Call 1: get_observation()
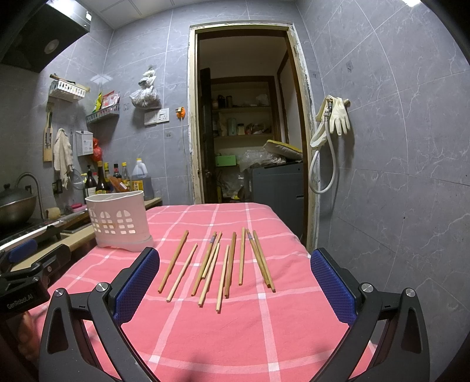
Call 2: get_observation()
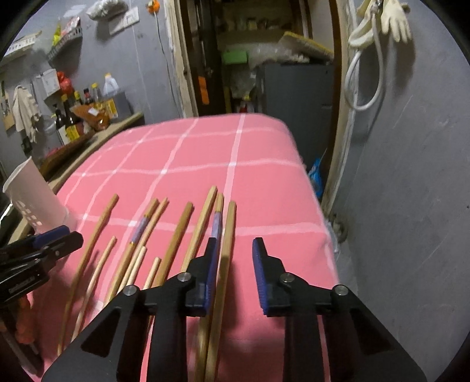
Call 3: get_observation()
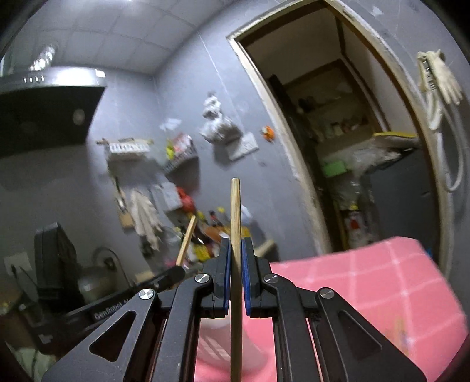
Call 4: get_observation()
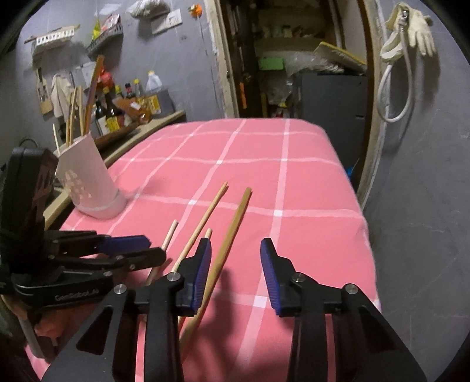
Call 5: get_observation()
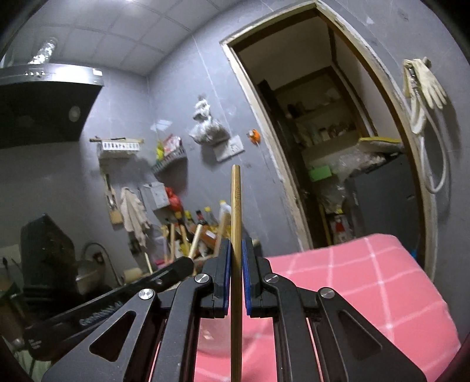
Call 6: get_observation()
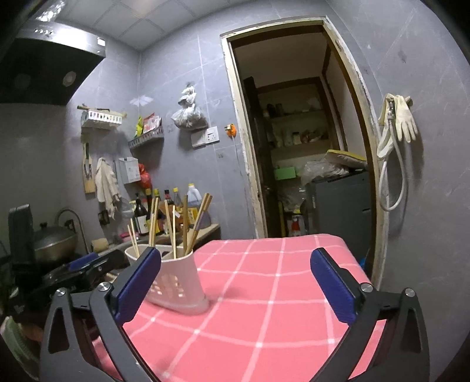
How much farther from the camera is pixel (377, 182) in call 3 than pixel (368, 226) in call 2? 17.1 centimetres.
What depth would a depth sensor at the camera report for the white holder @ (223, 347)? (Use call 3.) 18.3 centimetres.
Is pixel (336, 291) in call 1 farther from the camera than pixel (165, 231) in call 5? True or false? False.
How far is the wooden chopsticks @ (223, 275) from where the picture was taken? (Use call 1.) 25.6 centimetres.
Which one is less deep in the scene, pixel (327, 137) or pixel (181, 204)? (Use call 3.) Pixel (181, 204).
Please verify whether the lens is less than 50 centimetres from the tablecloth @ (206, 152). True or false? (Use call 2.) True.
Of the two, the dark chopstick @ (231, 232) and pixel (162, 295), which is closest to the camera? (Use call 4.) Pixel (162, 295).
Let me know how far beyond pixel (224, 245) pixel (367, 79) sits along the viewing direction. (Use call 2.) 31.6 centimetres.
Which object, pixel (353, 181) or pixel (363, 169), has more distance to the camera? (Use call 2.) Pixel (353, 181).
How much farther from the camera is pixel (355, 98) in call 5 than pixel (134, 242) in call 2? 124.0 centimetres.
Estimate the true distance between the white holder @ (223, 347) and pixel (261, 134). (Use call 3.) 85.3 centimetres.
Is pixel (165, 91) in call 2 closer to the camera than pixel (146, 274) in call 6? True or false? False.
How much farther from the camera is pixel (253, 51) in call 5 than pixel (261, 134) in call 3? 45.9 centimetres.
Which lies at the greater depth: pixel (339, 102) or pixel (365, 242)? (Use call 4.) Pixel (339, 102).
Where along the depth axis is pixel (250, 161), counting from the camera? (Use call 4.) 28.5 centimetres.
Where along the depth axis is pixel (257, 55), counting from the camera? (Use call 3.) 136.1 centimetres.
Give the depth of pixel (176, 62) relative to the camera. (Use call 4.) 65.4 centimetres.
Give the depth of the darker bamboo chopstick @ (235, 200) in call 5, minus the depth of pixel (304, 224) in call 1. -107.8 centimetres.
